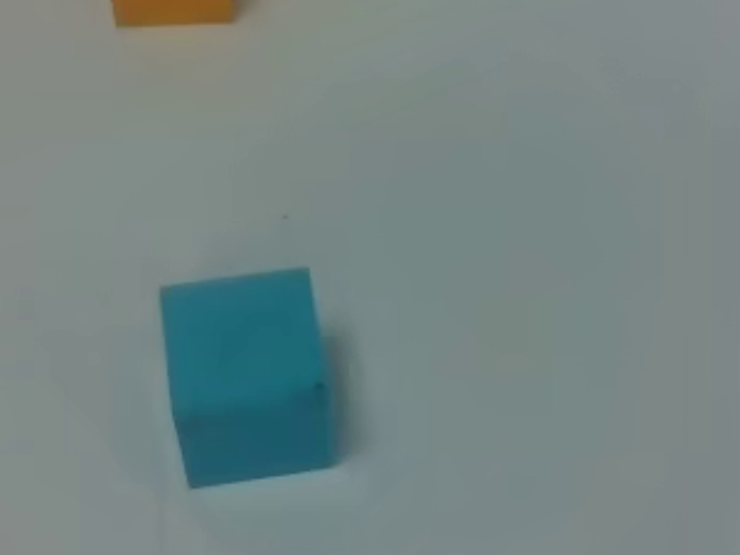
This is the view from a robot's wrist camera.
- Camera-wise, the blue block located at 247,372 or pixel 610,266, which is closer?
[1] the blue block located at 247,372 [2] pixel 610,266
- [1] the blue block located at 247,372
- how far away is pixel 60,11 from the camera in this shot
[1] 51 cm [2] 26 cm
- [1] 51 cm
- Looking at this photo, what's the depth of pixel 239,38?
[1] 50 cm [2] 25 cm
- [1] 50 cm
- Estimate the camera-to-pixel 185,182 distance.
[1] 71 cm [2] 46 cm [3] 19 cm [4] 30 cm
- [2] 46 cm
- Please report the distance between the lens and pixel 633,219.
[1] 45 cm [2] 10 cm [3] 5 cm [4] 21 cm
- [1] 45 cm
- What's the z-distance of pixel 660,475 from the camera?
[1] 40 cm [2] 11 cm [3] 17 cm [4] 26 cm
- [1] 40 cm
